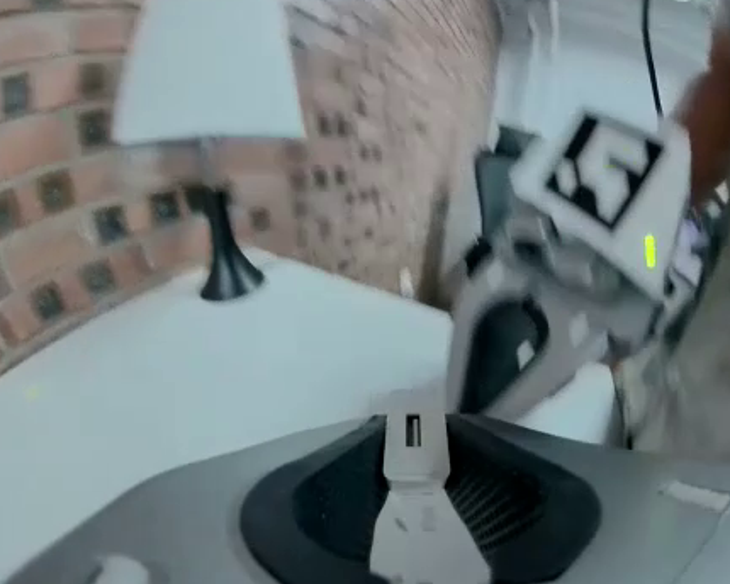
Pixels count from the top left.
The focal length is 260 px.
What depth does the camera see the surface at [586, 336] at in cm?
9.9 centimeters.

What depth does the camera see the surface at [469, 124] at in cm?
131.6 centimeters.

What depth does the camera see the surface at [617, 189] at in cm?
7.8 centimeters.

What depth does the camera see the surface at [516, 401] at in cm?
11.8 centimeters.

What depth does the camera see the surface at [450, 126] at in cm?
110.6 centimeters.

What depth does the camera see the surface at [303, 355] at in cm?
24.5 centimeters.

